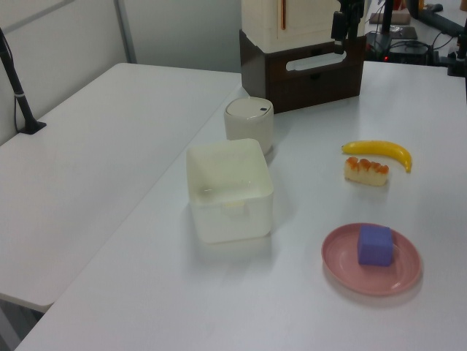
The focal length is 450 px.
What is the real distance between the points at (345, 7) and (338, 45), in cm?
8.5
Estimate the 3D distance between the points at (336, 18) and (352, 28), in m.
0.130
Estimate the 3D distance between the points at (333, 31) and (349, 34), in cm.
12.8
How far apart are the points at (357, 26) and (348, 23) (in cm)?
8.7
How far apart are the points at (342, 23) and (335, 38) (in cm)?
3.7
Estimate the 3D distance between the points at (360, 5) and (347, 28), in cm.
10.1
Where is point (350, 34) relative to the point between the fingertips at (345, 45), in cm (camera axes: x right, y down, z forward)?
1.9, -3.4, 2.3
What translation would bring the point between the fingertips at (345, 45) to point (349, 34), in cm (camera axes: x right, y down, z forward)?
1.5, -3.5, 2.5
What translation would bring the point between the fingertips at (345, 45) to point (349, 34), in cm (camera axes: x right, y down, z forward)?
1.7, -3.6, 2.3
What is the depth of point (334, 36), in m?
1.019
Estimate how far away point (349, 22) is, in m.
1.021
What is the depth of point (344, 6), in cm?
100.1
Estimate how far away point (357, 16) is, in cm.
106.2
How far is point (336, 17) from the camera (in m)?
0.994
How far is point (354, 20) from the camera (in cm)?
109.3
